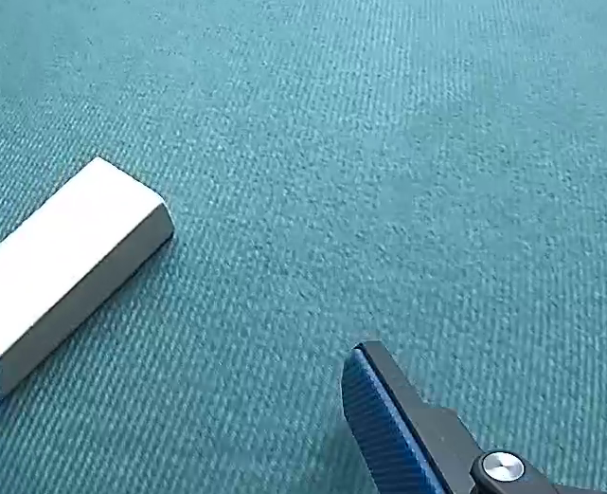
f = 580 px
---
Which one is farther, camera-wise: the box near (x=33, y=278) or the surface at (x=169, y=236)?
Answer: surface at (x=169, y=236)
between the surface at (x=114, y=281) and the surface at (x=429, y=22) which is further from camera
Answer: surface at (x=429, y=22)
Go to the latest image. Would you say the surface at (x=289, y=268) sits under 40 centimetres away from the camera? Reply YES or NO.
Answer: YES
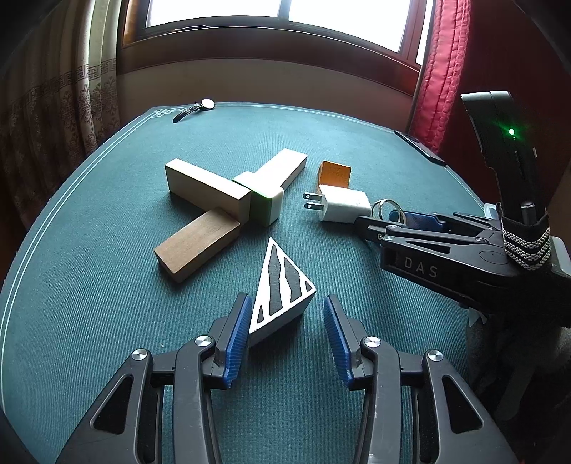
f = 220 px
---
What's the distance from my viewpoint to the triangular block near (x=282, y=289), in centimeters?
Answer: 10.7
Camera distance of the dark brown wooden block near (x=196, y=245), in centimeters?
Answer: 13.5
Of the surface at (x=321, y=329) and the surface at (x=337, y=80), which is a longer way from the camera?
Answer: surface at (x=337, y=80)
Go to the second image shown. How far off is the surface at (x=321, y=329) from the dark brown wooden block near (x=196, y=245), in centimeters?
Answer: 9.5
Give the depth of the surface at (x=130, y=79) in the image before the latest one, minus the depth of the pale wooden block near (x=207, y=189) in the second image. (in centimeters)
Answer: 5.0
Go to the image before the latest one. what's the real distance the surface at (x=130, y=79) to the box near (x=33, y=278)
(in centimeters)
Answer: 9.9
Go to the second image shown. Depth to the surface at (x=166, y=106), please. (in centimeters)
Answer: 41.6
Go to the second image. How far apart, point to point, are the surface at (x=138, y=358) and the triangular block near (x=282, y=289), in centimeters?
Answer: 7.4
